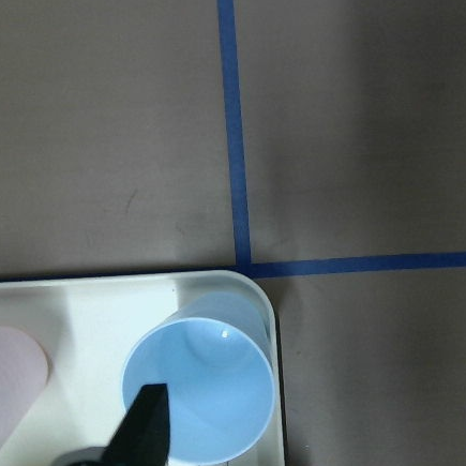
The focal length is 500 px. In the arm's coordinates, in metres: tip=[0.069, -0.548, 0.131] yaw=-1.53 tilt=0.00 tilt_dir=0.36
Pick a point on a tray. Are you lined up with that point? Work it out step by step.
Tray: pixel (87, 320)
Spot straight below the gripper: (308, 276)
Gap right in the image ≈ -0.146 m
Gap up in the image ≈ -0.026 m
Image right, in the arm's axes = (cos(yaw), sin(yaw)) = (cos(-1.53), sin(-1.53)) = (0.041, -0.999)
Image up, in the arm's axes = (-sin(yaw), cos(yaw)) = (0.999, 0.041)
Move = gap right * image right + gap up * image up = -0.146 * (0.041, -0.999) + (-0.026) * (0.999, 0.041) = (-0.032, 0.145) m
Goal = tip + move = (0.069, -0.548) + (-0.032, 0.145) = (0.037, -0.403) m
Distance to move = sqrt((-0.032)^2 + 0.145^2) = 0.148 m
Lined up (within 0.02 m)? 0.148 >= 0.02, so no
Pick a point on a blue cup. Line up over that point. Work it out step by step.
Blue cup: pixel (209, 351)
Spot straight below the gripper: (308, 276)
Gap right in the image ≈ -0.066 m
Gap up in the image ≈ -0.048 m
Image right, in the arm's axes = (cos(yaw), sin(yaw)) = (cos(-1.53), sin(-1.53)) = (0.041, -0.999)
Image up, in the arm's axes = (-sin(yaw), cos(yaw)) = (0.999, 0.041)
Move = gap right * image right + gap up * image up = -0.066 * (0.041, -0.999) + (-0.048) * (0.999, 0.041) = (-0.051, 0.064) m
Goal = tip + move = (0.069, -0.548) + (-0.051, 0.064) = (0.018, -0.484) m
Distance to move = sqrt((-0.051)^2 + 0.064^2) = 0.082 m
Already lined up (within 0.02 m)? 0.082 >= 0.02, so no
